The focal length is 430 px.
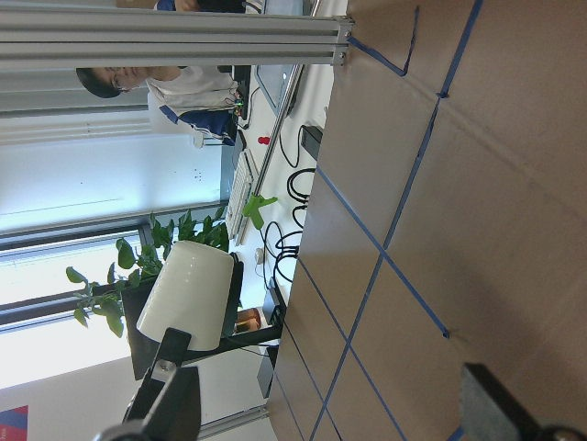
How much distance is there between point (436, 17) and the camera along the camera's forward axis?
0.483 metres

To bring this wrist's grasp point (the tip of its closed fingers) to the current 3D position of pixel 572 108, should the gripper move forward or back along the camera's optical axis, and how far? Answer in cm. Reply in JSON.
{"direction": "forward", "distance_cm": 20.1}

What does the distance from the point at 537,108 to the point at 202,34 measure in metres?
0.397

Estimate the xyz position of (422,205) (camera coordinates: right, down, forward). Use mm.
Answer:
(165, -20, 555)

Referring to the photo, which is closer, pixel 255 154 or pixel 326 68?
pixel 326 68

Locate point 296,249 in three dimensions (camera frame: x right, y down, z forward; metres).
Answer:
(0.003, 0.070, 1.028)

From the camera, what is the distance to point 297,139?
3.374 feet

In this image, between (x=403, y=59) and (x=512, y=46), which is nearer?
(x=512, y=46)

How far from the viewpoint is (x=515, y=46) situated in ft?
1.315

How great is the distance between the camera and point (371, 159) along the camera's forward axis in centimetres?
64.0

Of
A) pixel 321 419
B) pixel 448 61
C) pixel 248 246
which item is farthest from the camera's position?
pixel 248 246

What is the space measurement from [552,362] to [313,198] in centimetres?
51.2

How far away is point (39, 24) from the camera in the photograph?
468 millimetres

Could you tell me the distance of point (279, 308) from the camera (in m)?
1.307

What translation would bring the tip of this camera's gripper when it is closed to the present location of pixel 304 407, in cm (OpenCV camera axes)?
(1.2, 41.5, 91.9)

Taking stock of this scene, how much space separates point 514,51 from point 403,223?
0.857 feet

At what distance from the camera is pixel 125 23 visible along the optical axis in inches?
19.77

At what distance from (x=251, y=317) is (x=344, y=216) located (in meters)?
0.931

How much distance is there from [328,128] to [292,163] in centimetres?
34.8

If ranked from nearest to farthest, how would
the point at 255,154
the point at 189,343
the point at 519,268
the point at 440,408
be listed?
1. the point at 189,343
2. the point at 519,268
3. the point at 440,408
4. the point at 255,154

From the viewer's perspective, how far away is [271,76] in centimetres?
105.3

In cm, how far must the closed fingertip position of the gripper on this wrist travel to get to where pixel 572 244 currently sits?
32.6

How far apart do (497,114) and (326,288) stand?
0.511 meters

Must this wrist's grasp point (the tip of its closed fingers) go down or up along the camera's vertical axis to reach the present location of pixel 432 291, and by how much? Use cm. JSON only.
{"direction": "down", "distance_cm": 3.6}

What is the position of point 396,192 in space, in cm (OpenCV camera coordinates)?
(14.2, -3.9, 59.9)

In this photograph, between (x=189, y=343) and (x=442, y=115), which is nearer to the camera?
(x=189, y=343)

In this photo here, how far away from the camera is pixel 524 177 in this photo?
41.4 centimetres
